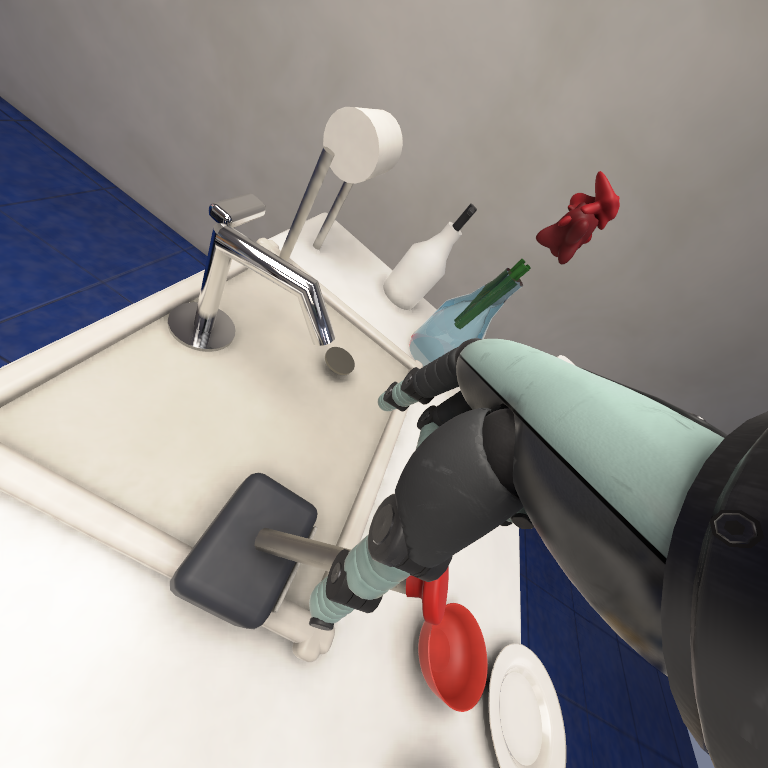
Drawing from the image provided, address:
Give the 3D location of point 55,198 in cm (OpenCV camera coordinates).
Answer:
(-149.2, -84.2, 135.2)

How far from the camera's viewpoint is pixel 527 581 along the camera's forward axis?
181.2 centimetres

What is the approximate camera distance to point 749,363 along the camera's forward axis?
1182 mm

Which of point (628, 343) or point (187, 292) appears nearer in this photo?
point (187, 292)

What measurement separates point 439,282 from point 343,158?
0.87m

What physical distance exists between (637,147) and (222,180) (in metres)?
1.60

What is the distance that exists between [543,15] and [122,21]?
1.48 metres

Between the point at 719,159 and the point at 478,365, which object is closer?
the point at 478,365

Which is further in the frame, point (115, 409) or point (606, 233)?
point (606, 233)

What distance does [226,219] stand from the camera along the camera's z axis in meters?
0.35

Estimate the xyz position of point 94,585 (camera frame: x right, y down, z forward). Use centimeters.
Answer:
(-28.1, 19.6, 28.9)

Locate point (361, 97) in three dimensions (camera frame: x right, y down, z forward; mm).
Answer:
(-78, -995, 1034)

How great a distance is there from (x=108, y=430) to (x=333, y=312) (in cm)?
43.3

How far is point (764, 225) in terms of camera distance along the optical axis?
93.1 cm

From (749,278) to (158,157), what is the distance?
8.015ft

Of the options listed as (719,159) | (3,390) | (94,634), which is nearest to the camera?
(94,634)

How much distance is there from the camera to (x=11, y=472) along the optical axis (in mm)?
272

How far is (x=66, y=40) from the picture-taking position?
1.20 metres

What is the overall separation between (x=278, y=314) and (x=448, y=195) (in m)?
0.93

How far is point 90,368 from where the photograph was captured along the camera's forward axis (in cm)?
35.7

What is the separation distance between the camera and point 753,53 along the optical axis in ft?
2.45

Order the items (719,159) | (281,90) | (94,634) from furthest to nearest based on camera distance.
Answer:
(281,90)
(719,159)
(94,634)

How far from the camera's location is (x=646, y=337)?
1238 mm
